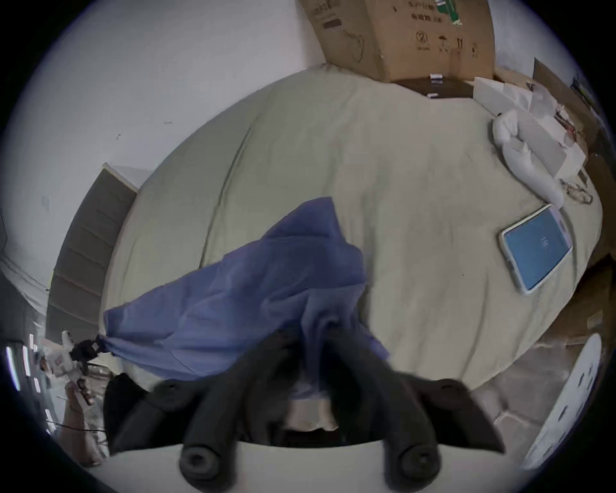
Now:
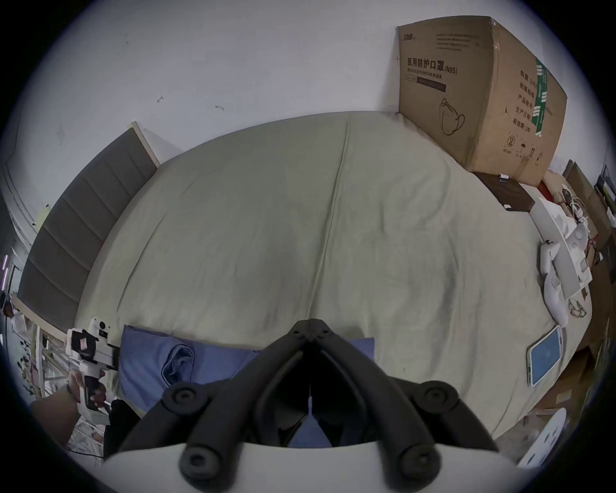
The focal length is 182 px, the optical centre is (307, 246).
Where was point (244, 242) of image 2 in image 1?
[182, 212]
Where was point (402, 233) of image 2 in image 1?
[287, 154]
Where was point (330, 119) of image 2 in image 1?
[259, 94]
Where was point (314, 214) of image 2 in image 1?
[223, 171]
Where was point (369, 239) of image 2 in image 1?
[257, 170]
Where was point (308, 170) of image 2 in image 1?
[228, 142]
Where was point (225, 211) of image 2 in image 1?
[174, 199]
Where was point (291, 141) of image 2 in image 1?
[224, 126]
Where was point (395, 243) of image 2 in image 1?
[278, 164]
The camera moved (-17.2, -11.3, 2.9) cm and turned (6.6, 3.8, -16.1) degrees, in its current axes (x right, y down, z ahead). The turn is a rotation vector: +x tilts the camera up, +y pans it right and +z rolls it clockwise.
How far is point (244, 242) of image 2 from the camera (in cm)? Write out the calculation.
Match in image 1: (182, 212)
Lens distortion: too large to triangulate
Estimated depth ≈ 31.9 cm
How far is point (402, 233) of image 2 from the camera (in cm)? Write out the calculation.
Match in image 1: (287, 154)
Lens distortion: too large to triangulate
Estimated depth ≈ 27.8 cm
